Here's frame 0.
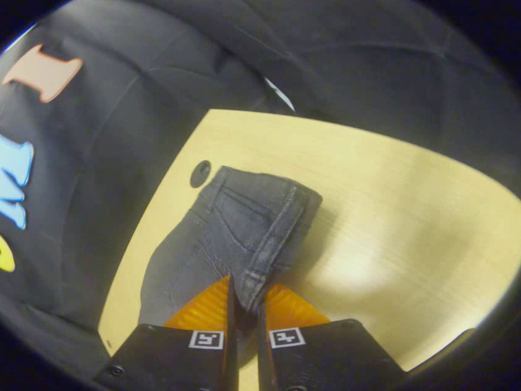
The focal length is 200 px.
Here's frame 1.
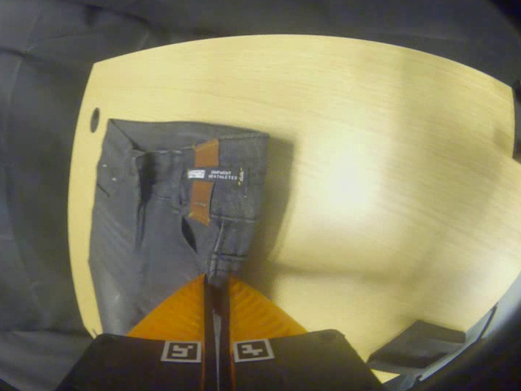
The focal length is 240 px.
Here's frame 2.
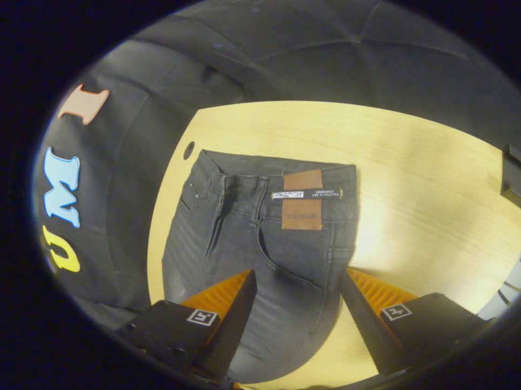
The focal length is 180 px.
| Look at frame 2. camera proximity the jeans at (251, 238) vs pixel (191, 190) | the jeans at (251, 238) |
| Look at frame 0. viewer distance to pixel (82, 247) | 43.1cm |
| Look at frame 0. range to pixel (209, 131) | 39.7cm |
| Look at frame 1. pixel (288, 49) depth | 15.0cm |
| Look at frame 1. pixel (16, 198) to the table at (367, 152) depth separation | 28.4cm |
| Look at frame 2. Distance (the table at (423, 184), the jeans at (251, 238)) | 17.9cm |
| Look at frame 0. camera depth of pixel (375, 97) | 33.3cm |
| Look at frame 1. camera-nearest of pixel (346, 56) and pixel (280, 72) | pixel (346, 56) |
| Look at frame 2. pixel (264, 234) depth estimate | 17.1cm |
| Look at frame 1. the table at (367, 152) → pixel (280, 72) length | 9.3cm |
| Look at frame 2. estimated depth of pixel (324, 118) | 18.0cm |
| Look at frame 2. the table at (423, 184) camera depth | 9.6cm |
